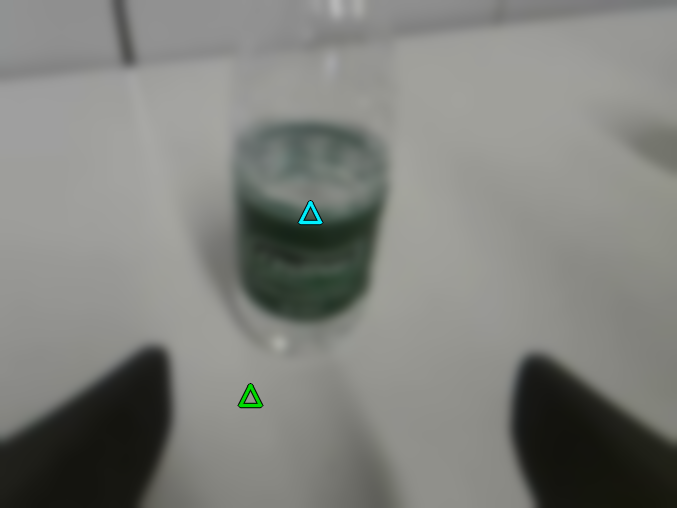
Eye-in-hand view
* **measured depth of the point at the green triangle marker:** 21.0 centimetres.
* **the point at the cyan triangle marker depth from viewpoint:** 16.9 centimetres.
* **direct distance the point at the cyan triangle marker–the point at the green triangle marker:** 8.6 centimetres.
